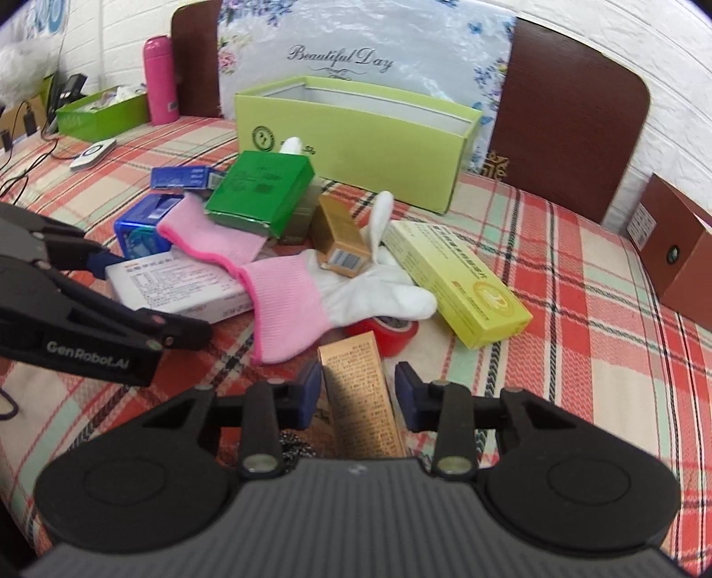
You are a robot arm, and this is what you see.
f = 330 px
From the camera's point of view, is the spot at pixel <193, 59> or the spot at pixel <556, 159> farther away? Answer: The spot at pixel <193, 59>.
From this vantage point, how far off is the spot at pixel <447, 47>? Answer: 34.0 cm.
need distance the spot at pixel <193, 59> to the spot at pixel <330, 44> Answer: 30.8 cm.
Checking: how far is the spot at pixel <330, 44> from my camera right now? Answer: 39.2 cm.
Estimate the camera's range to the spot at pixel <491, 226>. Answer: 32.9 cm.
